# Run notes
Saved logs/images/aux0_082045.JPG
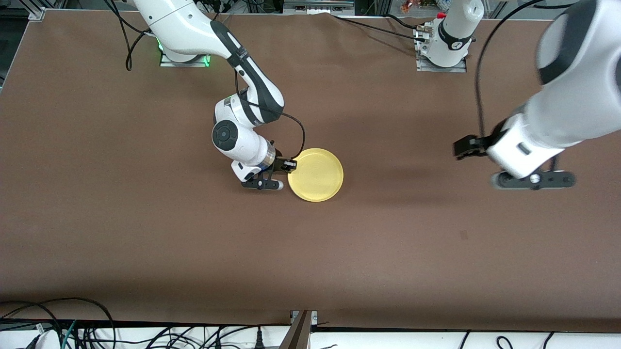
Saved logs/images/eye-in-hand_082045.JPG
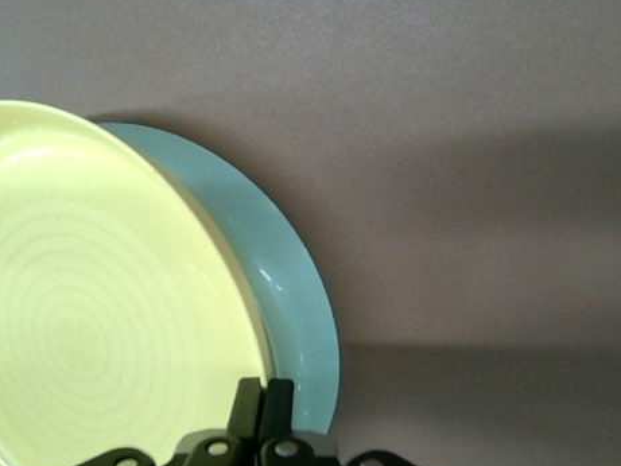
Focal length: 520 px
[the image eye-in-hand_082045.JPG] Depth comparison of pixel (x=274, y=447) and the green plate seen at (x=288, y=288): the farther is the green plate seen at (x=288, y=288).
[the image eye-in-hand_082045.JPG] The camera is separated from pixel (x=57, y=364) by 218 millimetres.
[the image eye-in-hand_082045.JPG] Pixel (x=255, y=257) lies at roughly 183 millimetres from the camera.
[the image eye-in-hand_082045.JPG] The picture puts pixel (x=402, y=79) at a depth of 163 millimetres.
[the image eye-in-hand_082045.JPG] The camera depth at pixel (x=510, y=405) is 181 millimetres.
